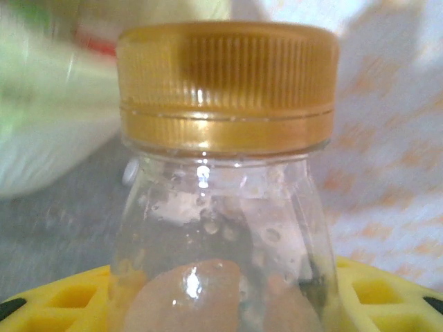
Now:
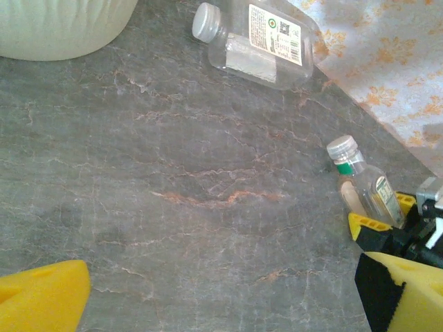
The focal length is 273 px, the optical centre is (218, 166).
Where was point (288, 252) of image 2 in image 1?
out of view
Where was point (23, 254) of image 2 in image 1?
out of view
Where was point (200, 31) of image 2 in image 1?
[128, 179]
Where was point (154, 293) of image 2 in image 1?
out of view
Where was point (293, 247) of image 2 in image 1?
out of view
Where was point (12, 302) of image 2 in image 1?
on the gripper
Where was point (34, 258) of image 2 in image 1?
out of view
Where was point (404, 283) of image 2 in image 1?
on the gripper
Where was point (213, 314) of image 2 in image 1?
out of view
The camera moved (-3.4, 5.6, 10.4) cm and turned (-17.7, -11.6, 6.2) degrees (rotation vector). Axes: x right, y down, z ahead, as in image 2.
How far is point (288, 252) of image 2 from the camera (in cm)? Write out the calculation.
Same point in image 1: out of view, so can't triangulate
Depth ~ 36.1 cm
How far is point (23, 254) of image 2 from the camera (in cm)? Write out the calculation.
Same point in image 1: out of view, so can't triangulate
Depth ~ 22.4 cm
